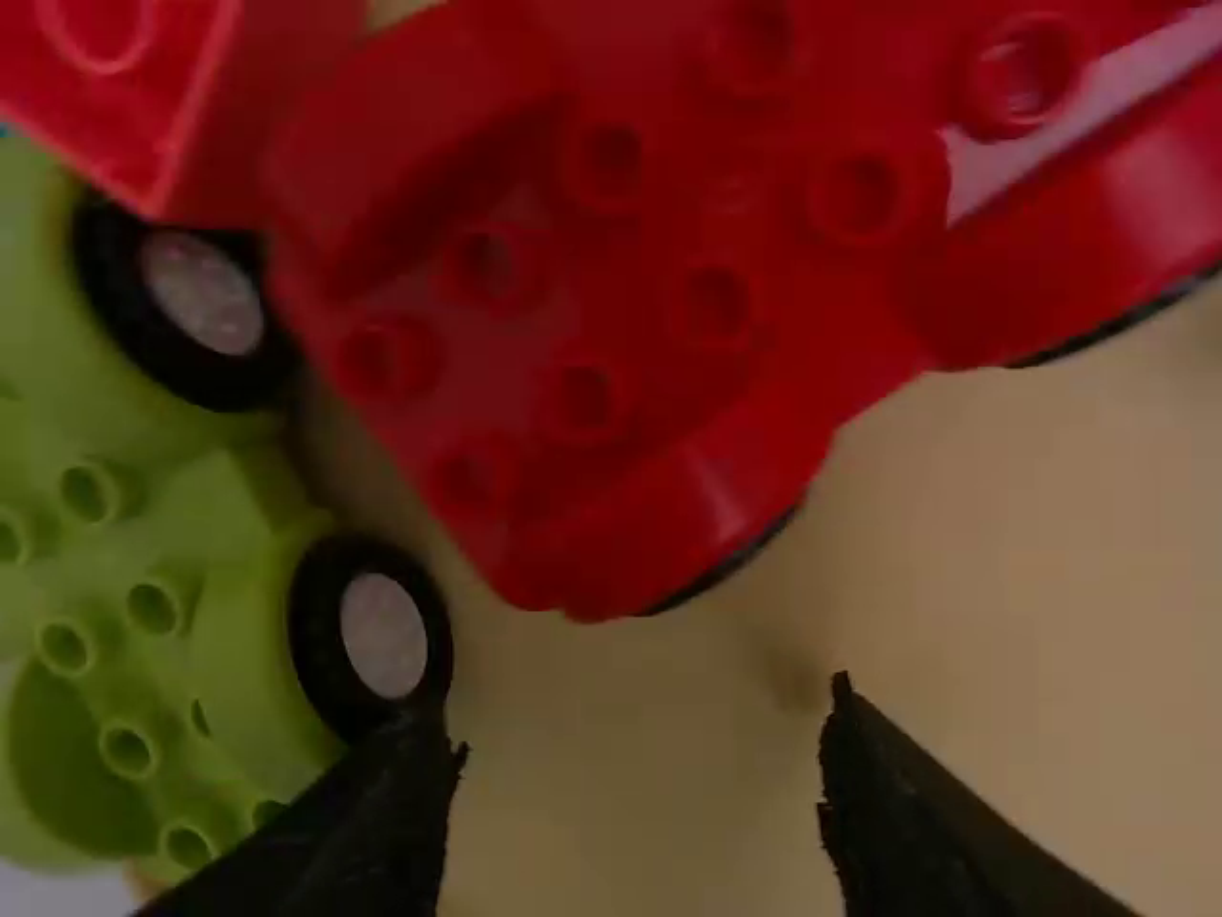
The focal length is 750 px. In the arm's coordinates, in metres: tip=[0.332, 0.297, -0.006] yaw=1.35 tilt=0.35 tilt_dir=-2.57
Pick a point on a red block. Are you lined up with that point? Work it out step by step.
Red block: pixel (646, 363)
Spot straight below the gripper: (656, 680)
Error right in the picture: about 0.005 m
Error up in the picture: about 0.047 m
Picture right, in the arm's axes = (cos(yaw), sin(yaw)) = (cos(1.35), sin(1.35)) = (0.219, 0.976)
Picture up, in the arm's axes = (-sin(yaw), cos(yaw)) = (-0.976, 0.219)
Move = error right * picture right + error up * picture up = 0.005 * (0.219, 0.976) + 0.047 * (-0.976, 0.219) = (-0.045, 0.015) m
Goal = tip + move = (0.332, 0.297) + (-0.045, 0.015) = (0.287, 0.312) m
Length of the move = sqrt((-0.045)^2 + 0.015^2) = 0.047 m
Lined up (within 0.02 m)? 0.047 >= 0.02, so no
